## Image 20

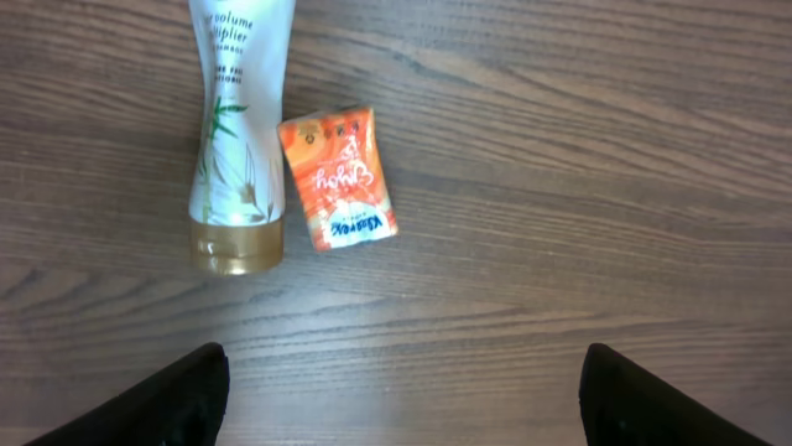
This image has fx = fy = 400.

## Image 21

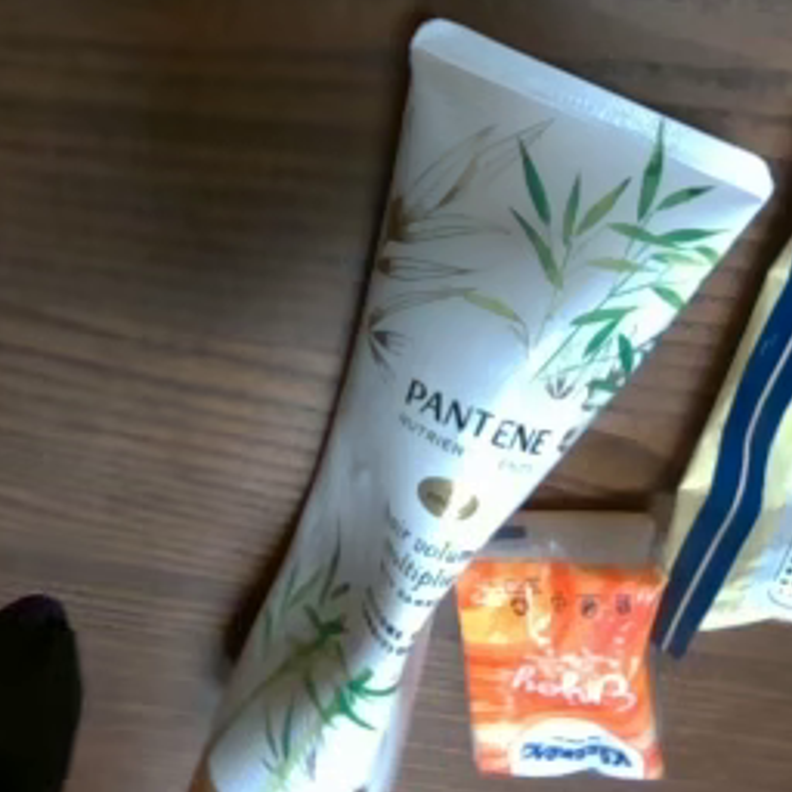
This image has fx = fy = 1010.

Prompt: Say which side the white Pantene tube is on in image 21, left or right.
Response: right

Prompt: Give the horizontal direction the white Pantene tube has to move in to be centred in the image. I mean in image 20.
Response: right

